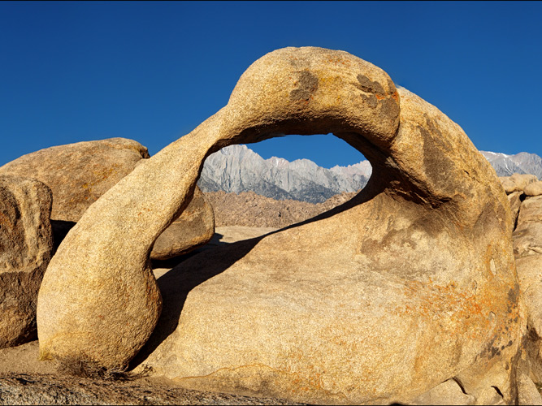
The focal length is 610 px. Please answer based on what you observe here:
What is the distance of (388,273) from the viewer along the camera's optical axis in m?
8.12

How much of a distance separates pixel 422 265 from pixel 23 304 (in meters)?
5.14

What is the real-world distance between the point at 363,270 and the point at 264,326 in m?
1.86

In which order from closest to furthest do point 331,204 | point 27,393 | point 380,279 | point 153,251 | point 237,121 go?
point 27,393, point 237,121, point 380,279, point 153,251, point 331,204

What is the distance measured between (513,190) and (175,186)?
26770 mm

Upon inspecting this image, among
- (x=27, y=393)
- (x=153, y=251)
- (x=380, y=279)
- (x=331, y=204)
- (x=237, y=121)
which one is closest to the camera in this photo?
(x=27, y=393)

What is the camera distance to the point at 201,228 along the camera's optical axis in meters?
10.4

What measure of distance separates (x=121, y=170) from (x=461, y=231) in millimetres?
5948

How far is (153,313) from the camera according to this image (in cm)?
691

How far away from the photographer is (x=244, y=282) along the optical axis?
7900 millimetres

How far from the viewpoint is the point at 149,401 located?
5842mm

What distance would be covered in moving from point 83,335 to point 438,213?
4.87 m

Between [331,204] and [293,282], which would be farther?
[331,204]

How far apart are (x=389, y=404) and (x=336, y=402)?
0.66 metres

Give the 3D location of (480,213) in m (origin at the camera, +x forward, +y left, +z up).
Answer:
(8.36, -2.94, -0.14)

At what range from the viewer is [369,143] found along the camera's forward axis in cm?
793

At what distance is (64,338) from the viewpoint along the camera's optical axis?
6550 millimetres

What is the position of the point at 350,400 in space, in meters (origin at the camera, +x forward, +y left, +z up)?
(6.93, -0.92, -2.25)

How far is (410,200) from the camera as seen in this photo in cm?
861

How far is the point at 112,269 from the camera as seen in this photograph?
253 inches

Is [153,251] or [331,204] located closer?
[153,251]

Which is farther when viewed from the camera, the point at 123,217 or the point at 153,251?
the point at 153,251

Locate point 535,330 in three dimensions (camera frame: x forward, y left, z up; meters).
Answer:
(8.58, -3.83, -1.84)
